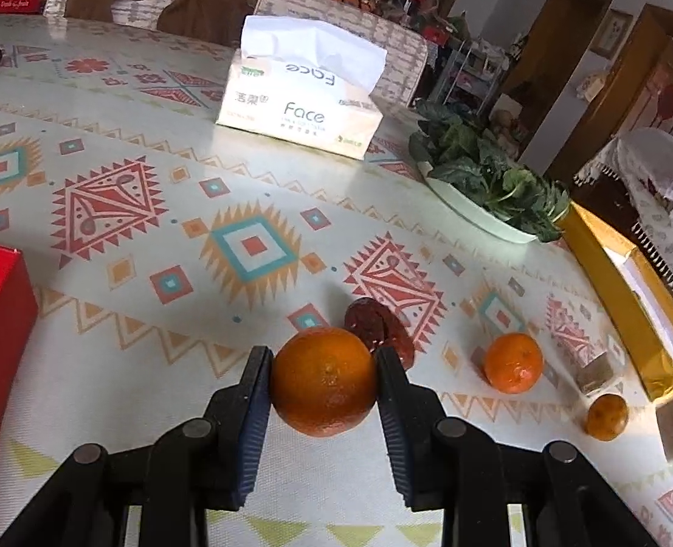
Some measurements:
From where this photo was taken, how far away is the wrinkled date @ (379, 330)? 16.6 centimeters
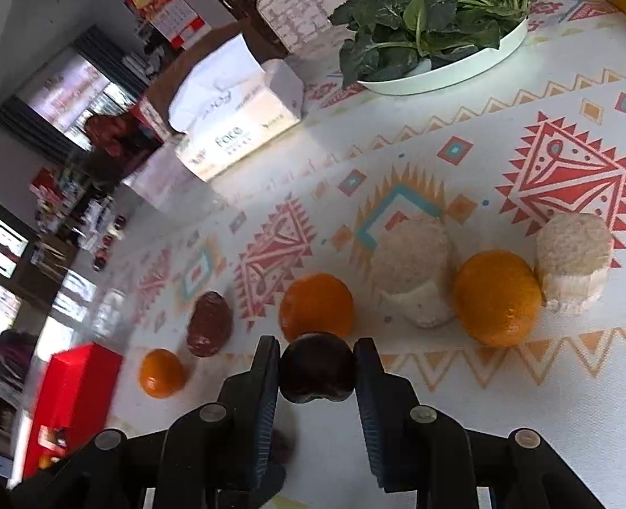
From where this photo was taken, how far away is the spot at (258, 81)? 30.3 centimeters
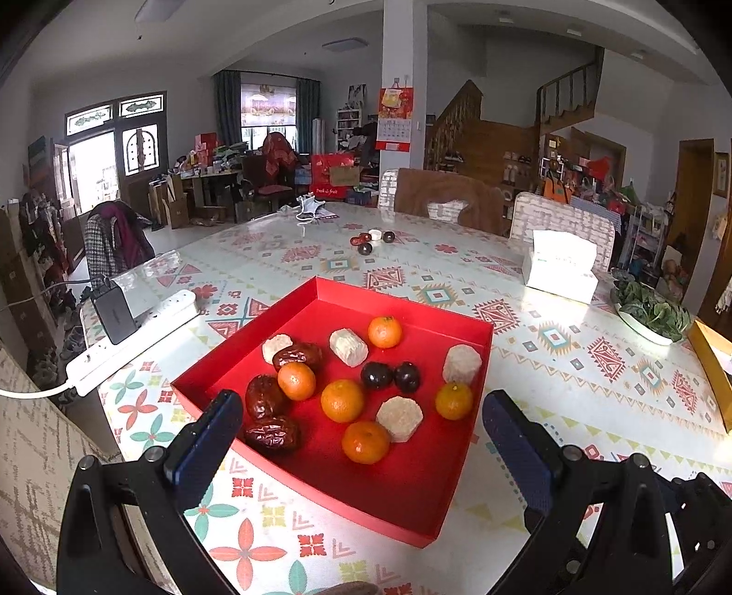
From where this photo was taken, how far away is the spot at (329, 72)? 527.5 centimeters
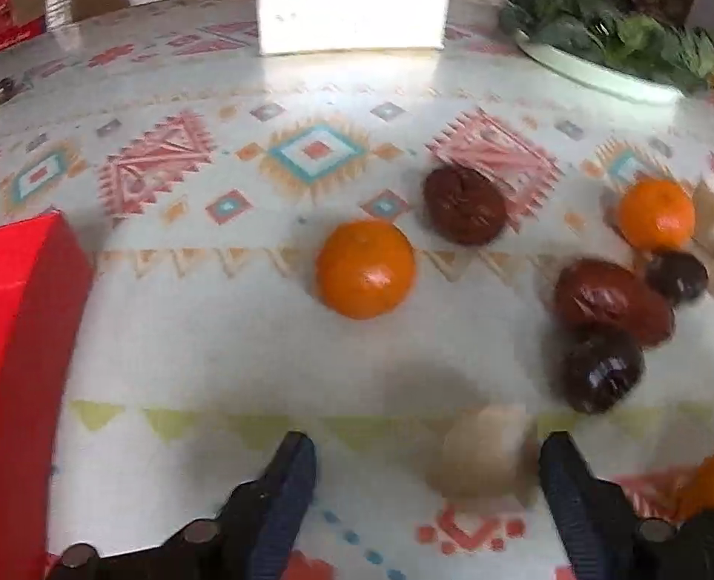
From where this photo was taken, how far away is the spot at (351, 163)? 21.3 centimeters
